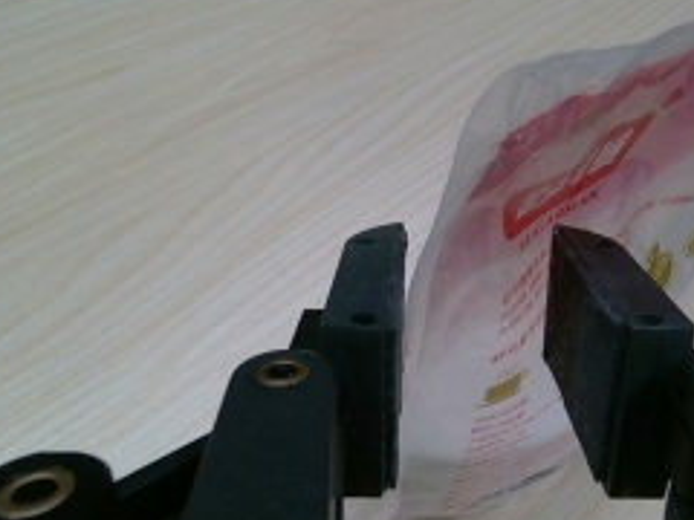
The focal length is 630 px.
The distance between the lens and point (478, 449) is 16.8 centimeters.
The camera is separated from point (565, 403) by 10.0 centimeters.
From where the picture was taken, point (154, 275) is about 30.3 centimeters away.
